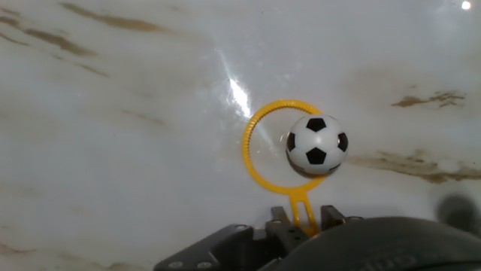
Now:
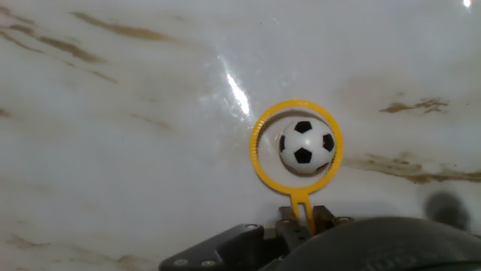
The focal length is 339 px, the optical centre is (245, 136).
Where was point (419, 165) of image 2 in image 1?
[435, 164]
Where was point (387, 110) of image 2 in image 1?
[399, 104]
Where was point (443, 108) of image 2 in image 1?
[459, 102]
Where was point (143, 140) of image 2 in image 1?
[136, 138]
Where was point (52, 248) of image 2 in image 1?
[39, 255]
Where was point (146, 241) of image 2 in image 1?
[139, 247]
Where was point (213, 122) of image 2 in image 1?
[212, 118]
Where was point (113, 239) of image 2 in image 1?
[103, 245]
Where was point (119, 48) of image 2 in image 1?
[110, 40]
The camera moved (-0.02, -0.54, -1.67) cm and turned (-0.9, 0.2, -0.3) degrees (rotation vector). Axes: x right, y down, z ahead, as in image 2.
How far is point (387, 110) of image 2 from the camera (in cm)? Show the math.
Same point in image 1: (399, 104)
Lens distortion: small
Without the rotation = (399, 104) rotated by (0.9, -0.2, 0.3) degrees = (398, 99)
Disparity in x = 398 - 387 = 11 px
Pixels from centre = 398 - 245 = 153 px
Depth = (focal length · move right - pixels from centre · move ahead) / disparity = (339 · (-0.02) - 153 · (-1.67)) / 11 = (-6.78 - (-255.51)) / 11 = 248.73 / 11 = 22.6 cm
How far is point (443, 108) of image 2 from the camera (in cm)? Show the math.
Same point in image 1: (459, 102)
Lens distortion: small
Without the rotation = (459, 102) rotated by (0.9, -0.2, 0.3) degrees = (458, 98)
Disparity in x = 458 - 443 = 15 px
Pixels from centre = 458 - 245 = 213 px
Depth = (focal length · move right - pixels from centre · move ahead) / disparity = (339 · (-0.02) - 213 · (-1.67)) / 15 = (-6.78 - (-355.71)) / 15 = 348.93 / 15 = 23.3 cm
